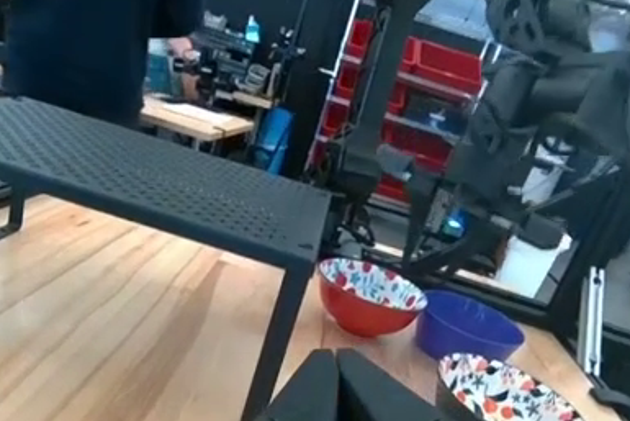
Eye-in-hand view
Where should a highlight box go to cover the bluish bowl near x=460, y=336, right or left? right
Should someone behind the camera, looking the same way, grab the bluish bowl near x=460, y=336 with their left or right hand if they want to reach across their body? left
